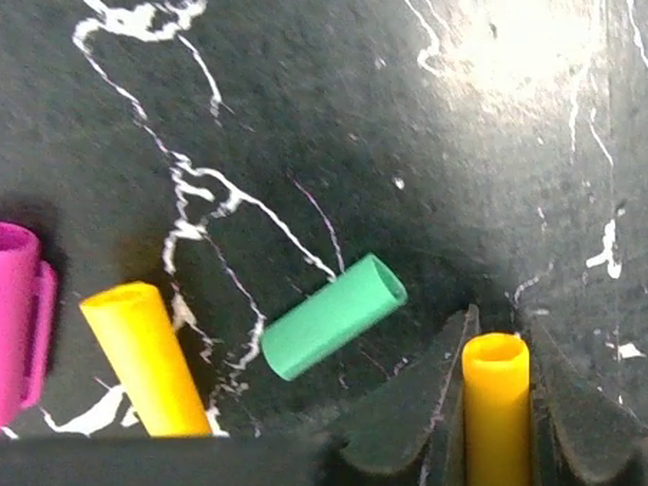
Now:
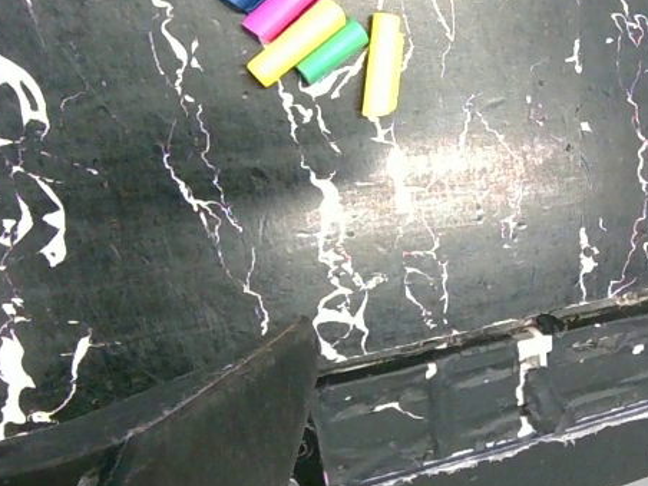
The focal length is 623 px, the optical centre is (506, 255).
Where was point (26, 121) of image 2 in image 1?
out of view
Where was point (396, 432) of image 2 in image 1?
out of view
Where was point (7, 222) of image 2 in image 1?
out of view
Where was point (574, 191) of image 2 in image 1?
hidden
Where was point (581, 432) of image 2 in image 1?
out of view
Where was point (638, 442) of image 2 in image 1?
out of view
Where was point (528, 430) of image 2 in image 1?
out of view
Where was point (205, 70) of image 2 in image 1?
out of view
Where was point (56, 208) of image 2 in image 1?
out of view
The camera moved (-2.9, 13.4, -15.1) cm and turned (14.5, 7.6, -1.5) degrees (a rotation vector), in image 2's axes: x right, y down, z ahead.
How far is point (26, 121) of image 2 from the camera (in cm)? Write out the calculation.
Same point in image 1: out of view, so can't triangulate
Depth by eye ≈ 22.4 cm
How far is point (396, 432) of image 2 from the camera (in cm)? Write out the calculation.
Same point in image 1: out of view, so can't triangulate
Depth by eye ≈ 32.7 cm
